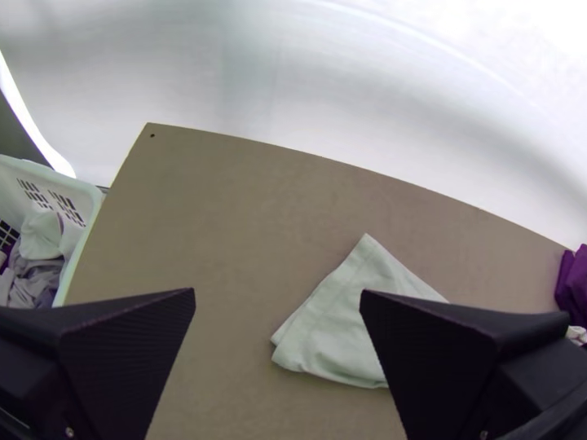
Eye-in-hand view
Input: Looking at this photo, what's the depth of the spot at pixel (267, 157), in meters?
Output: 0.397
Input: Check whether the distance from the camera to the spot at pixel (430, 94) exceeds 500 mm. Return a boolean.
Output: false
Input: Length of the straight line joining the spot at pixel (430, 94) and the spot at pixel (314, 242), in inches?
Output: 10.6
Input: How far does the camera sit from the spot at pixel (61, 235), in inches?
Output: 14.4
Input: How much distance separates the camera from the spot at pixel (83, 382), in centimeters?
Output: 3.9
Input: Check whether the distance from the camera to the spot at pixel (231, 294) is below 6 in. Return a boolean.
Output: false
